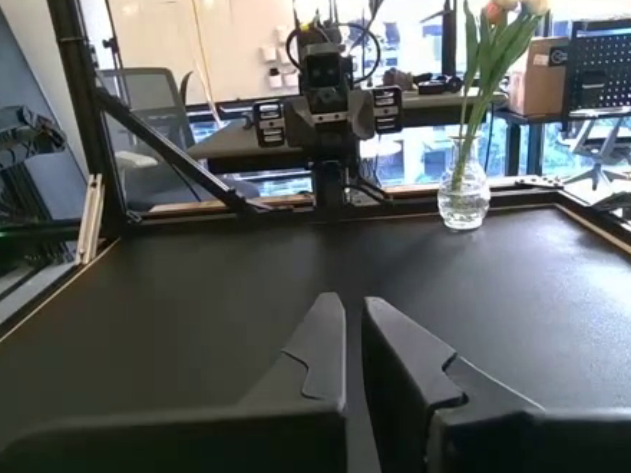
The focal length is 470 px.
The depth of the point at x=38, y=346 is 18.4 inches.
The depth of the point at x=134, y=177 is 81.9 inches.
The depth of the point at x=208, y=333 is 18.2 inches.
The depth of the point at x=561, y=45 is 83.0 inches.
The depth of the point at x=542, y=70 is 85.8 inches.
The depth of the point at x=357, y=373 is 3.7 inches.
